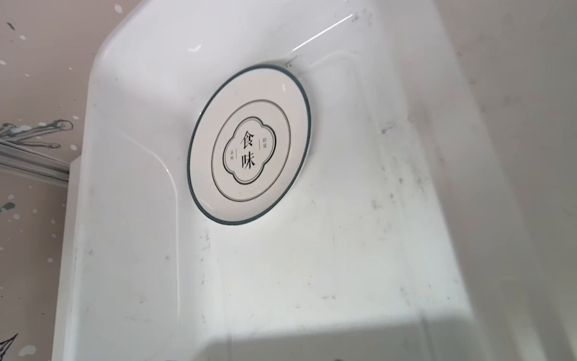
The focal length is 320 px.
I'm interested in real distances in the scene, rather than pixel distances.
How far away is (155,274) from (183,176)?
121 millimetres

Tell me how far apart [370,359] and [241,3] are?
32.6 cm

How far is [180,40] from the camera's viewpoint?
352mm

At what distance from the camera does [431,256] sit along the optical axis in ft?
0.851

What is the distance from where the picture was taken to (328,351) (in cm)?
28.1

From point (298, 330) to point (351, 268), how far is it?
7.4 cm

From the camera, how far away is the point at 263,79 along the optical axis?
0.375 metres

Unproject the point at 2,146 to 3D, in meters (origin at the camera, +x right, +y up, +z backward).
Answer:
(-0.573, 0.064, -0.589)

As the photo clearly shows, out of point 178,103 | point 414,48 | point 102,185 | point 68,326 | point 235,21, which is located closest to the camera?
point 414,48

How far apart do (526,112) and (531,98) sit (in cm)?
1.0

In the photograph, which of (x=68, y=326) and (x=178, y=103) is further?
(x=178, y=103)

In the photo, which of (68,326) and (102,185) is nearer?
(68,326)

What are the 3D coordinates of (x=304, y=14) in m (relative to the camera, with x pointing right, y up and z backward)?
(0.014, 0.160, -0.345)

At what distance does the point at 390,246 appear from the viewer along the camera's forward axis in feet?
0.910

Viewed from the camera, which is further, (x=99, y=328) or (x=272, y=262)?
(x=272, y=262)

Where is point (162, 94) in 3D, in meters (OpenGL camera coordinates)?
(-0.160, 0.101, -0.397)

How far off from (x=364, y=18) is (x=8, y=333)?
0.744 metres

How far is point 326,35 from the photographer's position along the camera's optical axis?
1.174ft

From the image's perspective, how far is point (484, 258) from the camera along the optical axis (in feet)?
0.400

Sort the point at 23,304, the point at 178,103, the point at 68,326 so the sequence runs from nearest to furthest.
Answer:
the point at 68,326, the point at 178,103, the point at 23,304

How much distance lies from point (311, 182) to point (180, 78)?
21.0cm

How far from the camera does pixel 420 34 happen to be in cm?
15.5

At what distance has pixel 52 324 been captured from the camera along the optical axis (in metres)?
0.595
